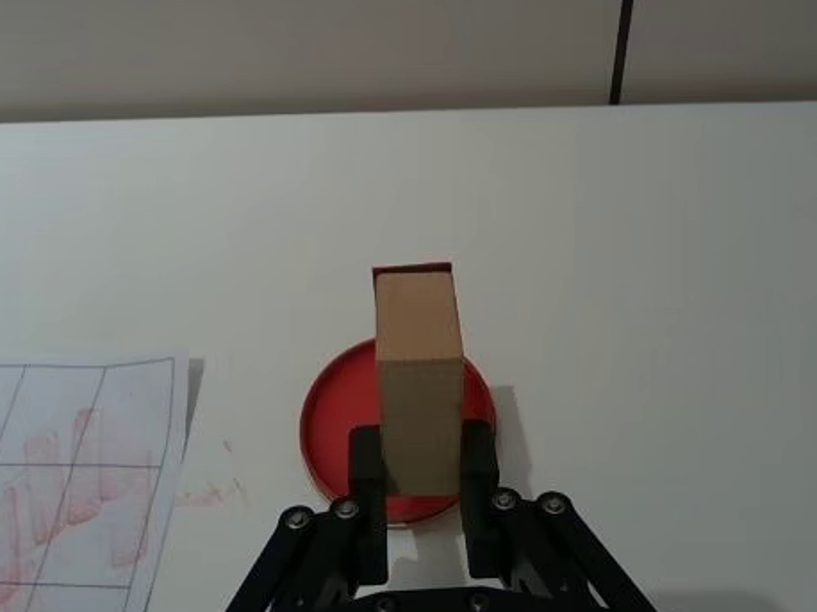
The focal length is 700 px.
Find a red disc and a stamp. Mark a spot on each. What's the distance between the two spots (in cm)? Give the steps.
Red disc: at (332, 425), depth ≈ 23.9 cm
Stamp: at (418, 380), depth ≈ 15.6 cm
Offset across the image ≈ 4.0 cm
Depth offset = 23.9 − 15.6 = 8.3 cm
Straight-line distance = √(offset across the image² + depth offset²) = √(4.0² + 8.3²) = 9.2 cm
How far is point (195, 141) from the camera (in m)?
0.352
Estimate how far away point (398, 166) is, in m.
0.327
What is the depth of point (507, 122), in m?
0.338
